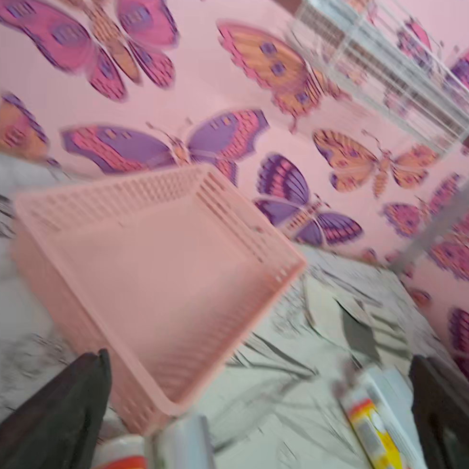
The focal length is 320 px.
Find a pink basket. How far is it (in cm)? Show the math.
Location: (156, 265)
Edges: (61, 331), (248, 201)
Size in the image = √((248 - 61)² + (331 - 201)²) = 228 px
True size ≈ 33.4 cm
Distance = focal length · true size / size in the image = 320 · 33.4 / 228 = 46.9 cm
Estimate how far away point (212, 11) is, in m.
0.441
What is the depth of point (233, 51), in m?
0.482
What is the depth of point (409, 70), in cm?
52.5
